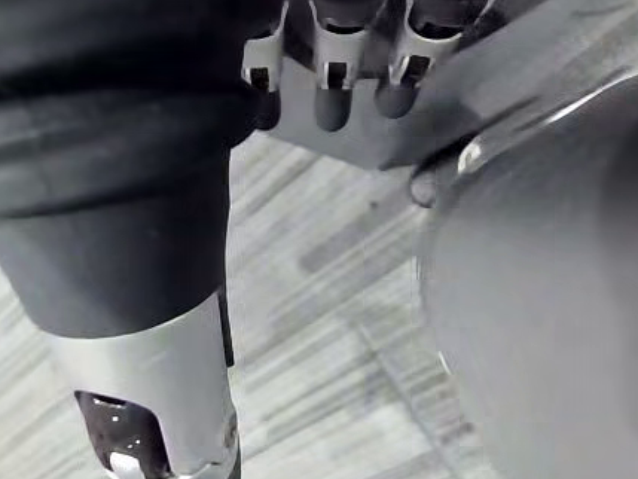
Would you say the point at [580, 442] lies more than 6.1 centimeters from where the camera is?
yes
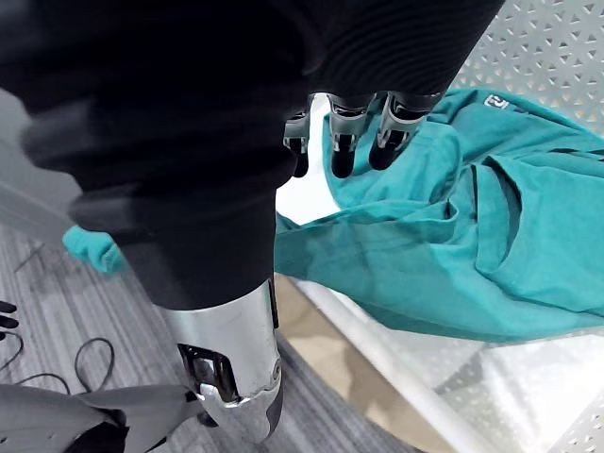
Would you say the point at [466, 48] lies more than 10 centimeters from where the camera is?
no
